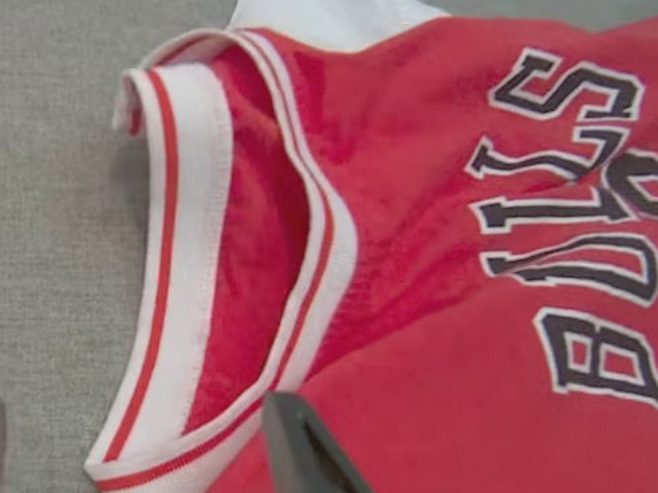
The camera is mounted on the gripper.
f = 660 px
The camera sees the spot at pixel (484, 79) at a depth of 10.1 inches.
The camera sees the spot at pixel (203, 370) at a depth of 7.4 inches.
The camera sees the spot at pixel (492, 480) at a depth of 7.5 inches.
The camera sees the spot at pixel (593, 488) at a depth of 7.9 inches.
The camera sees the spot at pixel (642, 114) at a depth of 11.6 inches.
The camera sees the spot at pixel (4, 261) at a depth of 7.4 inches.
